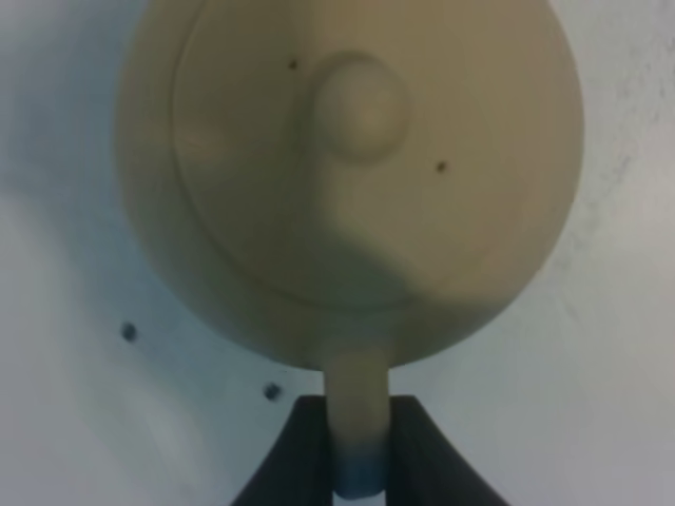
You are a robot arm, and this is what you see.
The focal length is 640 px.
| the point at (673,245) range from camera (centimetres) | 22.2 |
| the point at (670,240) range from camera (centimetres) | 22.1 |
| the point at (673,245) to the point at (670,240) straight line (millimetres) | 2 |
